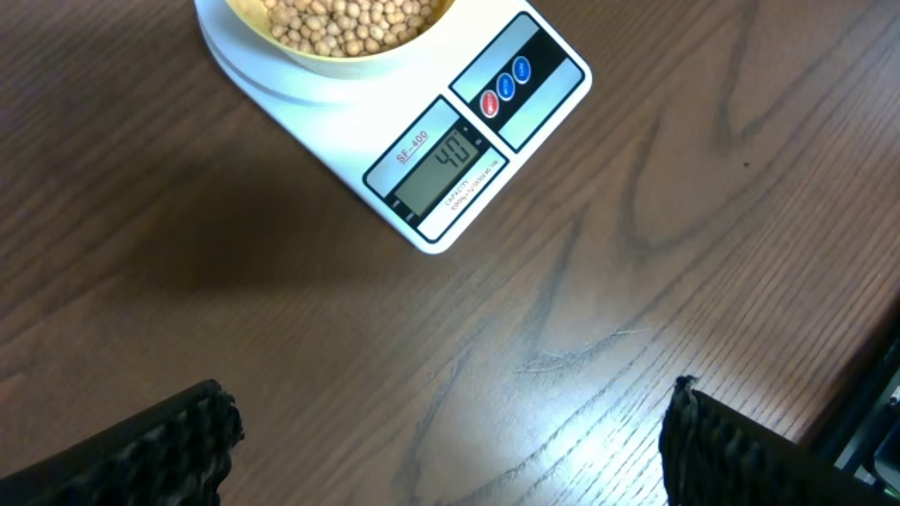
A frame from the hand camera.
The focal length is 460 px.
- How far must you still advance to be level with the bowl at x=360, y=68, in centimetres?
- 16.9 cm.
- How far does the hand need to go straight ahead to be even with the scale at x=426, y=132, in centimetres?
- It's 19.3 cm.
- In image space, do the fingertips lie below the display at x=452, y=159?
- Yes.
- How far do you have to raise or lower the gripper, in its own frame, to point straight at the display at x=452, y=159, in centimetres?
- 0.5 cm up.
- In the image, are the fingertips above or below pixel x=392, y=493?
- The fingertips appear above pixel x=392, y=493 in the image.
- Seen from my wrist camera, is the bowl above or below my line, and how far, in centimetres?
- Go 5.6 cm up.
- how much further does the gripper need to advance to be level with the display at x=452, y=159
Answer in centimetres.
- About 18.9 cm, forward only.
